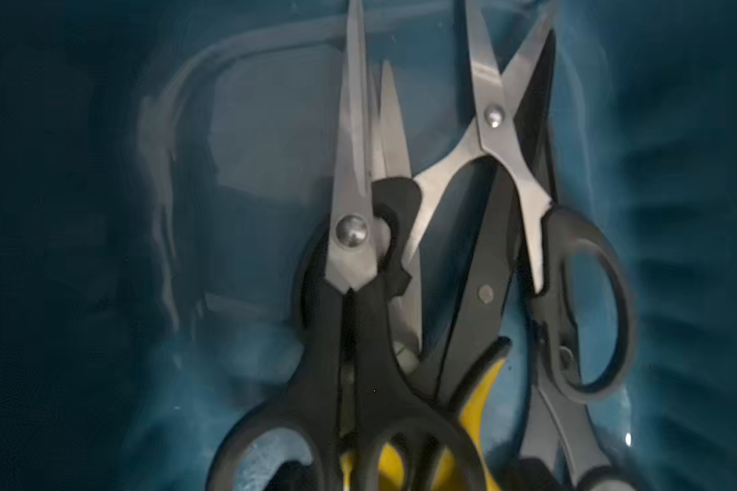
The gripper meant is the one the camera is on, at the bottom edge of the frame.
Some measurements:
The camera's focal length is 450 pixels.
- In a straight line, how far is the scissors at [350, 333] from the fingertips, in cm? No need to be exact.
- ~3 centimeters.
